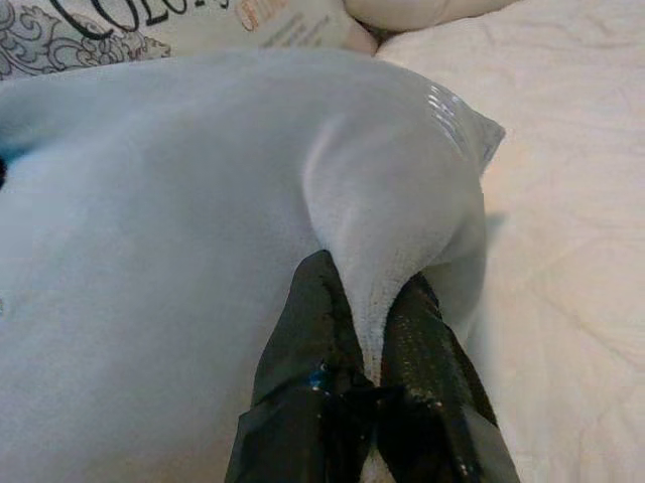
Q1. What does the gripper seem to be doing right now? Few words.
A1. Pinching a soft grey item

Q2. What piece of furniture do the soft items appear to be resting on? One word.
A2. Bed

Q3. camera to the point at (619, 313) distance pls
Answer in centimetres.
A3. From the lens, the point at (619, 313) is about 26.7 cm away.

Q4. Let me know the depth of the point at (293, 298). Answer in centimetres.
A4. The picture puts the point at (293, 298) at a depth of 7.3 cm.

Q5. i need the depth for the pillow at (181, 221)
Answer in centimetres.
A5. Looking through the camera, the pillow at (181, 221) is about 10.3 cm away.

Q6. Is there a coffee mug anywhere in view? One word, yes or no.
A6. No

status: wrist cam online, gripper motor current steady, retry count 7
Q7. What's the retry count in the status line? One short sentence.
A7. The retry count is 7.

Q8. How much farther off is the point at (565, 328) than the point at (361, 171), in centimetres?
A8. The distance from the camera to the point at (565, 328) exceeds that to the point at (361, 171) by 16.6 cm.

